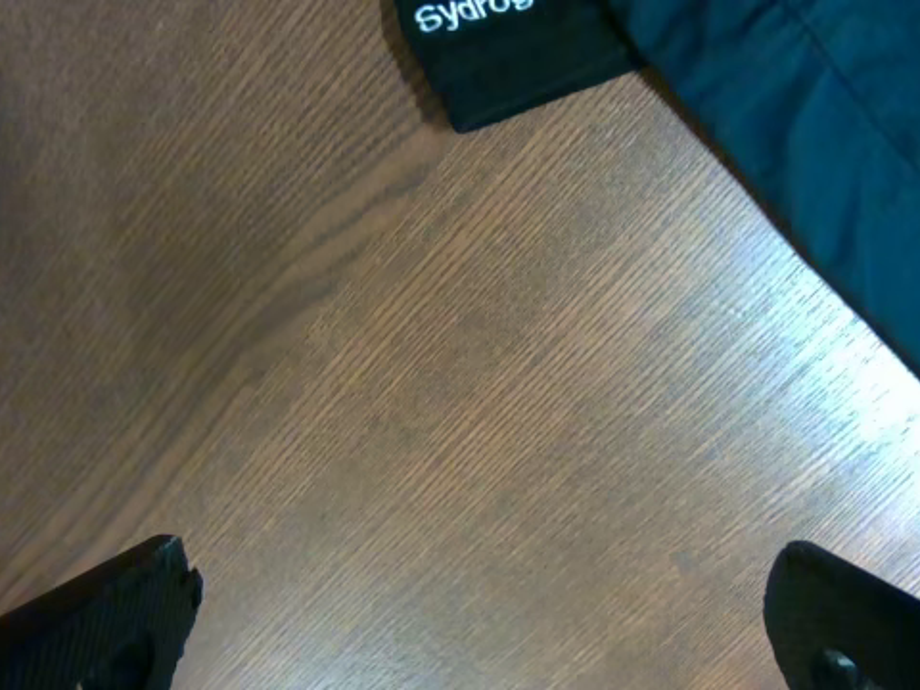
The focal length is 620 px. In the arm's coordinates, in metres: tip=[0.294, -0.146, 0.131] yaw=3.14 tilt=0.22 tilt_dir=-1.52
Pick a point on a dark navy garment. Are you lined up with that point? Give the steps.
Dark navy garment: at (896, 114)
Going straight down, the gripper lands at: (485, 357)
Offset right in the picture ≈ 0.142 m
Offset up in the picture ≈ 0.088 m
Picture right, in the arm's axes = (cos(yaw), sin(yaw)) = (cos(3.14), sin(3.14)) = (-1.000, 0.002)
Picture up, in the arm's axes = (-sin(yaw), cos(yaw)) = (-0.002, -1.000)
Move = offset right · picture right + offset up · picture up = 0.142 · (-1.000, 0.002) + 0.088 · (-0.002, -1.000) = (-0.142, -0.088) m
Goal = tip + move = (0.294, -0.146) + (-0.142, -0.088) = (0.152, -0.234) m
Distance to move = √((-0.142)² + (-0.088)²) = 0.167 m
Lined up (within 0.02 m)? 0.167 ≥ 0.02, so no
